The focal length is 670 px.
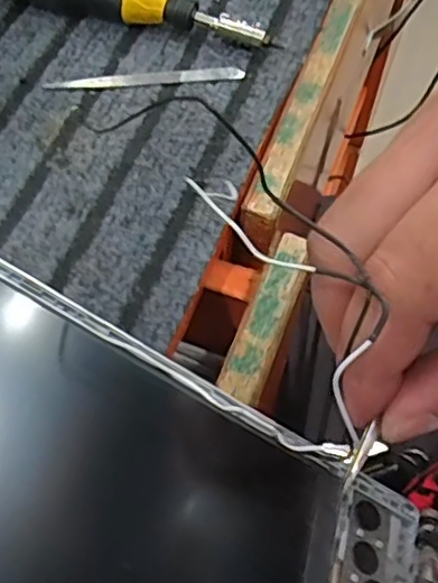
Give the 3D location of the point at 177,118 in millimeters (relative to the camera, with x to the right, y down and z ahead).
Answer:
(-21, -87, 331)

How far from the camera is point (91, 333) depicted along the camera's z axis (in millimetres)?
174

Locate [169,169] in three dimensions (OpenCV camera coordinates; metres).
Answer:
(-0.023, -0.058, 0.315)

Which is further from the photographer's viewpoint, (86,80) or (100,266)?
(86,80)

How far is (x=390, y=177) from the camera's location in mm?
172

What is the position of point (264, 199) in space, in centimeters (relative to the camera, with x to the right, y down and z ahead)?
(2.1, -4.3, 30.9)

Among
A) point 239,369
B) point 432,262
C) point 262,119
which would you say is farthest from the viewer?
point 262,119

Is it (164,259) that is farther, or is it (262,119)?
(262,119)

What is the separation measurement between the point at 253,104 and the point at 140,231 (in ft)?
0.31

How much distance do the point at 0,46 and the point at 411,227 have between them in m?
0.28

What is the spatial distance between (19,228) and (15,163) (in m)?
0.04

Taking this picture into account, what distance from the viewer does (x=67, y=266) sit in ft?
0.95

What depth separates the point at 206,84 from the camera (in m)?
0.34

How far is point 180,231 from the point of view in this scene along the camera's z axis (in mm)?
298

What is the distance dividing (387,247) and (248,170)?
0.519 feet

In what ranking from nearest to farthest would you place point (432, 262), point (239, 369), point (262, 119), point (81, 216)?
point (432, 262) → point (239, 369) → point (81, 216) → point (262, 119)

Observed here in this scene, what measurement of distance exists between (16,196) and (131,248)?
0.203 ft

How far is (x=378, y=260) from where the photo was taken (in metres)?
0.17

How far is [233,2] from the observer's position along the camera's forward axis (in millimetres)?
371

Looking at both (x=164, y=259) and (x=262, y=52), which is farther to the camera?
(x=262, y=52)

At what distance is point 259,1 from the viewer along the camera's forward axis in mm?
373

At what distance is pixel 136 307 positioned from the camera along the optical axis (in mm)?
281

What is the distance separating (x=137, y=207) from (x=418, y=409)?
0.542 feet
